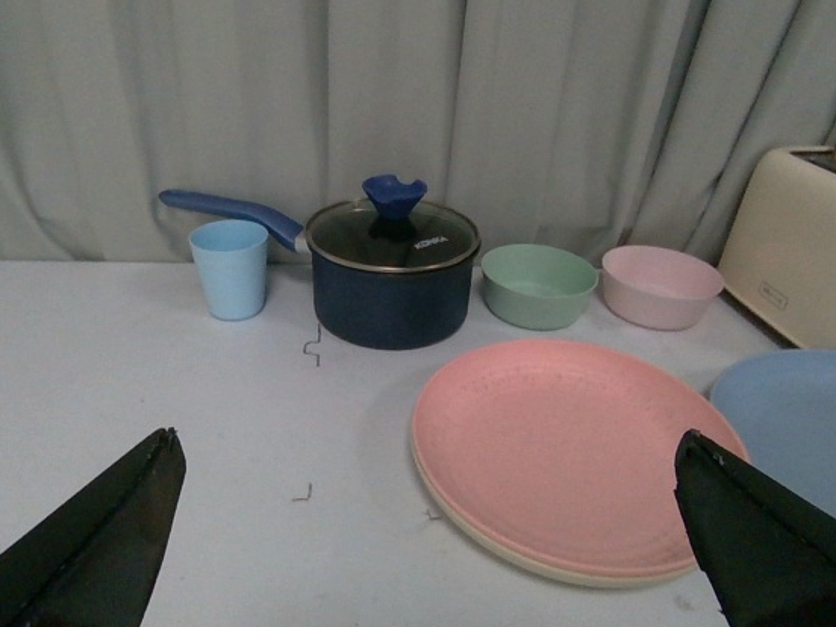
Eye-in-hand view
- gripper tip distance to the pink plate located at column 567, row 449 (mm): 383
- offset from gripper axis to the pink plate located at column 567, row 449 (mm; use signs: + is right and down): 144, 245
